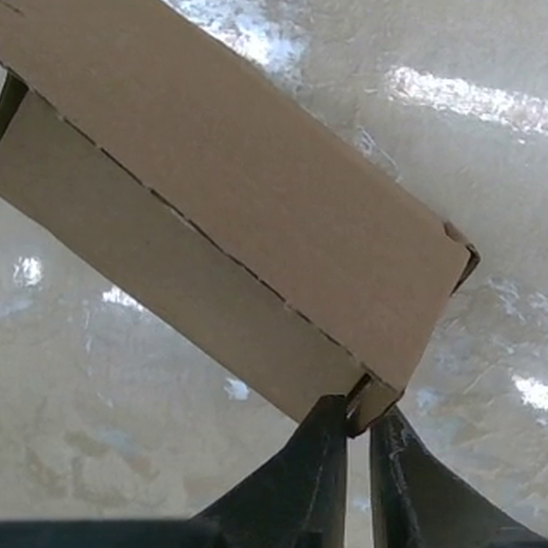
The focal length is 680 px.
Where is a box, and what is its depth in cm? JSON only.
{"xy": [137, 137], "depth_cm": 11.4}
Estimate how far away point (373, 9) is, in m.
0.24
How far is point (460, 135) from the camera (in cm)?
25.0
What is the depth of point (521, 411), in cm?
27.1
